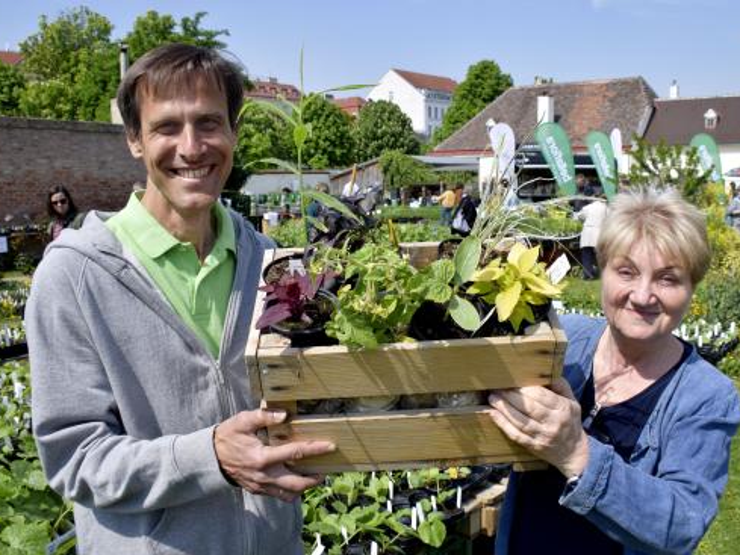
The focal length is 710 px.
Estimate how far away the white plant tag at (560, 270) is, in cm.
147.5
